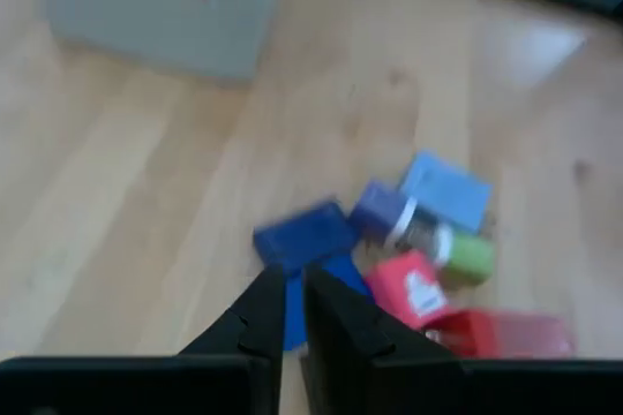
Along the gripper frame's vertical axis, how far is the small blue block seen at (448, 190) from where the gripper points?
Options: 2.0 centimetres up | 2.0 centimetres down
2.0 centimetres down
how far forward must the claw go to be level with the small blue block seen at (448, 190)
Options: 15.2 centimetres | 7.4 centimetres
15.2 centimetres
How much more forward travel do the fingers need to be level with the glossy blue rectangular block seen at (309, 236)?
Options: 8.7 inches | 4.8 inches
4.8 inches
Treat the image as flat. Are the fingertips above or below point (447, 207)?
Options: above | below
below
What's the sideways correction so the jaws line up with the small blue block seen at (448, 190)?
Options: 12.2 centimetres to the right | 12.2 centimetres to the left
12.2 centimetres to the right
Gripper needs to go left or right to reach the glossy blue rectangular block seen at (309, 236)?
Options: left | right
right
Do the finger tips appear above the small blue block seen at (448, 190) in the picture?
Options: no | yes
no
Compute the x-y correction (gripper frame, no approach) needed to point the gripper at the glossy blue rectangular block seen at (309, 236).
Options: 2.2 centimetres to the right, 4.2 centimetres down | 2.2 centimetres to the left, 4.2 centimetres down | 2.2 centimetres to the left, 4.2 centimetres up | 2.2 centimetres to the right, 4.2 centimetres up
2.2 centimetres to the right, 4.2 centimetres down
